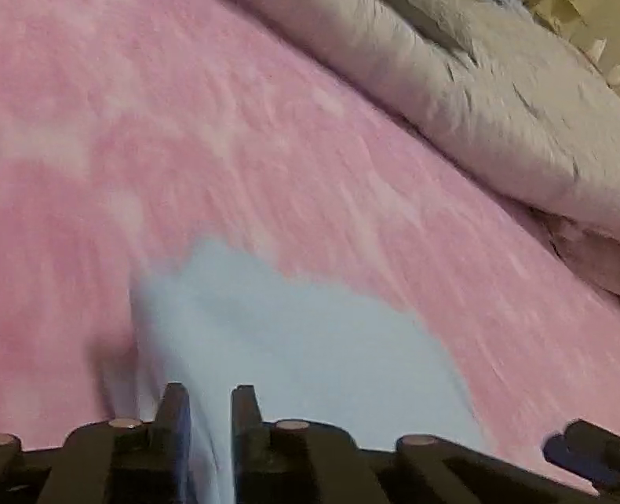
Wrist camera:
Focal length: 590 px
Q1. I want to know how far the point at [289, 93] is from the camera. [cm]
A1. I'd say 56 centimeters.

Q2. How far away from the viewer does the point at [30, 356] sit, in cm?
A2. That's 20 centimeters.

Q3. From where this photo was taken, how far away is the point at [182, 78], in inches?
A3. The depth is 17 inches.

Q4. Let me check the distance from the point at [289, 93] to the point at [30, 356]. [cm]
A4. It comes to 43 centimeters.

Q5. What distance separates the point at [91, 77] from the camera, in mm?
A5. Estimated at 350 millimeters.

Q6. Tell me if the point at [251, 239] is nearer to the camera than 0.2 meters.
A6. No.

